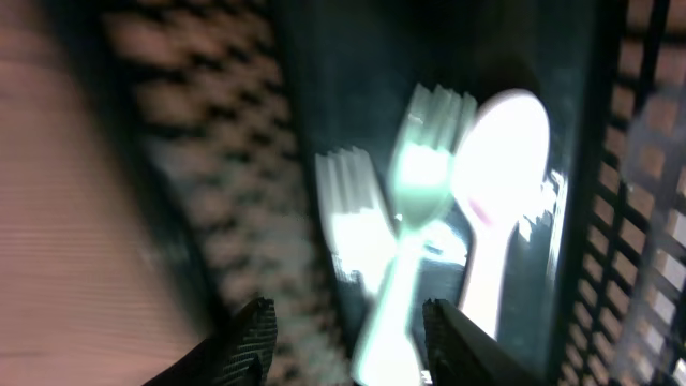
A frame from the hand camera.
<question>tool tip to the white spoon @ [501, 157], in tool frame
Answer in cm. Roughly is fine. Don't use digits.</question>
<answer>Right six centimetres, up three centimetres and forward six centimetres</answer>
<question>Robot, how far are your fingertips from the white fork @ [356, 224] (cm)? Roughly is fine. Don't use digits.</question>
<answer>Seven centimetres</answer>
